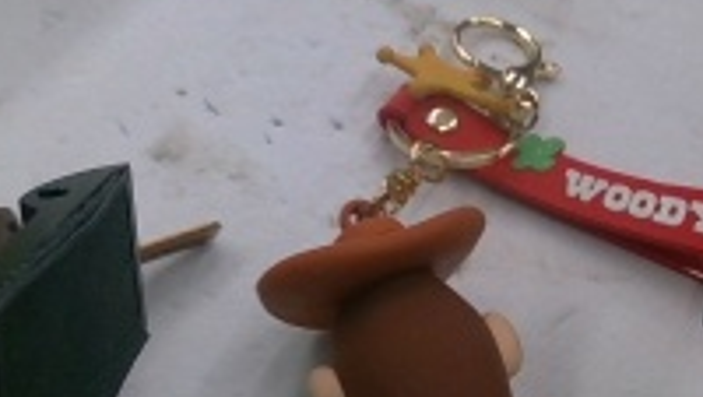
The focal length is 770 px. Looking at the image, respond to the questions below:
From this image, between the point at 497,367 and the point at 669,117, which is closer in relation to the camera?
the point at 497,367

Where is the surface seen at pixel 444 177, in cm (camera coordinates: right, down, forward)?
(2.1, -0.5, 17.0)

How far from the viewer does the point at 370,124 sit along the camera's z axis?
180 millimetres

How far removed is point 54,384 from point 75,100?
118 millimetres

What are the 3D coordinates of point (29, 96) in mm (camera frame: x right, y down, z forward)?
(-77, -25, 184)

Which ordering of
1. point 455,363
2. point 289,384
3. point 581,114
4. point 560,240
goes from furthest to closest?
point 581,114
point 560,240
point 289,384
point 455,363

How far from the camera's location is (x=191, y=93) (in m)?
0.186

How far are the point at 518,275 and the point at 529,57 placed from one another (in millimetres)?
66

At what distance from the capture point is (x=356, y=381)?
11.8cm

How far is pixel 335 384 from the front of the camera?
12.1 cm

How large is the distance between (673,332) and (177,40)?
13.6 cm

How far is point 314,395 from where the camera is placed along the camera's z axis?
121 mm

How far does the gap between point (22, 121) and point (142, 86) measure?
0.094 feet

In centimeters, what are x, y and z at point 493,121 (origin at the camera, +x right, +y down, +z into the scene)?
(3.3, -1.8, 17.4)

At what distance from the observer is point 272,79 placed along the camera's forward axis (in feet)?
0.620

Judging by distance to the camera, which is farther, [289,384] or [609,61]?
[609,61]

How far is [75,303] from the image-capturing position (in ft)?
0.280

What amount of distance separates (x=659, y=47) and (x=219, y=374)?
14.0 centimetres

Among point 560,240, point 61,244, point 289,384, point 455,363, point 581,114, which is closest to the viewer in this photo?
point 61,244

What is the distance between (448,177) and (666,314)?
53 mm

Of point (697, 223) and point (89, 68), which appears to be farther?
point (89, 68)

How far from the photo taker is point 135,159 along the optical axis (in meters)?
0.172

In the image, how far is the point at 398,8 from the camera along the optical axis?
0.677 feet
